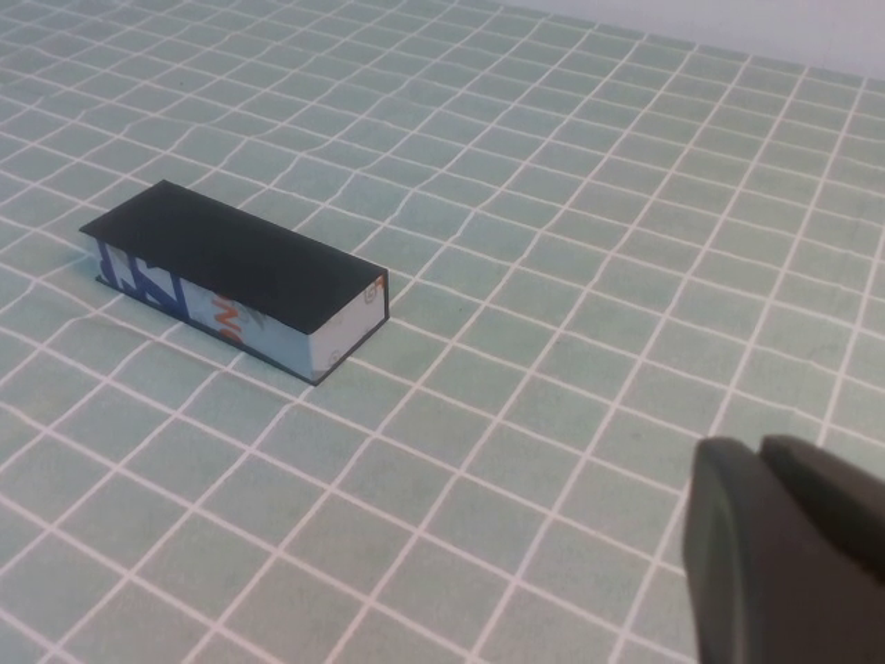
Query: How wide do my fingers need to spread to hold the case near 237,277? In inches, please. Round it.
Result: Around 3 in, I'd say.
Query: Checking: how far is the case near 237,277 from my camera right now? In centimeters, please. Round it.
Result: It's about 47 cm away.
